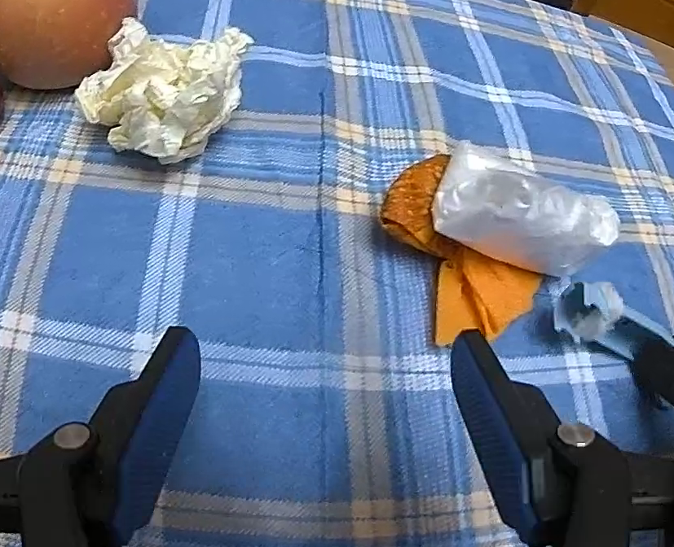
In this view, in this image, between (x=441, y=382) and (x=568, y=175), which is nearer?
(x=441, y=382)

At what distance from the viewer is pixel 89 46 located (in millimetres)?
168

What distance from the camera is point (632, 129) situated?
0.258m

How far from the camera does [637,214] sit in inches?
8.75

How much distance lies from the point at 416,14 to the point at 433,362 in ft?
0.703

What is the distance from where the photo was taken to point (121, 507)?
6.8 cm

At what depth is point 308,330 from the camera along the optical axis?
0.161 meters

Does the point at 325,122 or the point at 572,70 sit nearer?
the point at 325,122

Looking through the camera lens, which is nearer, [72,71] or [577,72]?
[72,71]

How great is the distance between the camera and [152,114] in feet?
0.495

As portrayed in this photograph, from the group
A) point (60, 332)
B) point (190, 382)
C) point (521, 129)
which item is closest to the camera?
point (190, 382)

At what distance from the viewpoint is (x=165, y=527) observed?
0.401 ft

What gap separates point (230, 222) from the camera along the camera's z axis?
0.574 feet

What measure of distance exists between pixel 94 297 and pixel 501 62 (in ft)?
0.807

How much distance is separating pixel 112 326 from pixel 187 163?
0.072 m

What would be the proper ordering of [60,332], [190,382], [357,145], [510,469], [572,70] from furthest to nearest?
1. [572,70]
2. [357,145]
3. [60,332]
4. [190,382]
5. [510,469]

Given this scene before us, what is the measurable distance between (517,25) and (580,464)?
0.998 feet

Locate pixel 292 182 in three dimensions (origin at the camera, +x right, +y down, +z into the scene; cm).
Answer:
(-1.7, -3.5, 18.9)

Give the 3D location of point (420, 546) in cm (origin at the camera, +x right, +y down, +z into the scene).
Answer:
(2.5, 8.3, 13.3)

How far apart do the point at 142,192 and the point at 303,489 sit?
11.7cm

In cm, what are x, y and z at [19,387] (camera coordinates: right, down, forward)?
(-9.7, 3.9, 13.0)

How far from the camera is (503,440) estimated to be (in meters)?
0.085
